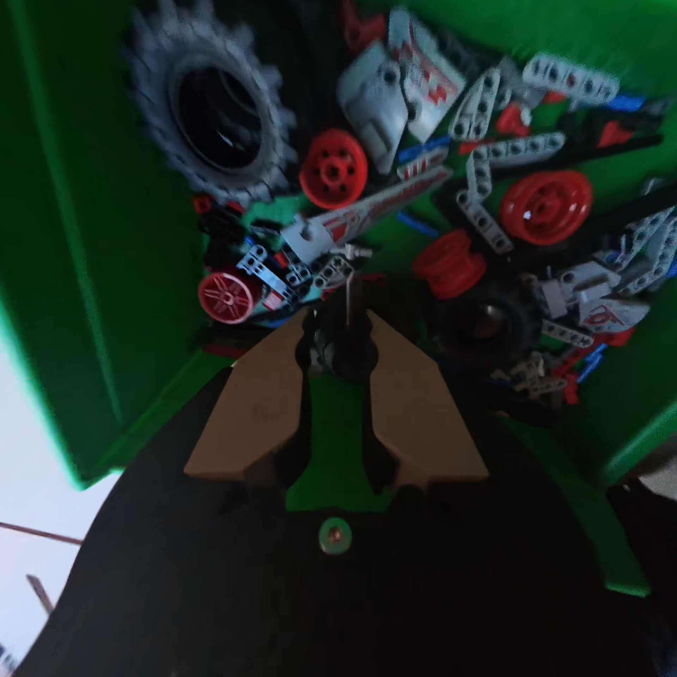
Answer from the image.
Compared to the big grey tyre @ (208, 121), how much farther from the lens is the black tyre @ (487, 326) (inches)? No need to be exact.
Answer: 2
Find the depth of the spot at (73, 99). In inches, please. No need to be exact.
Answer: 3
Along the viewing direction, how far away is the red spoked hub @ (227, 297) (inches)? No need to be exact.
Answer: 7
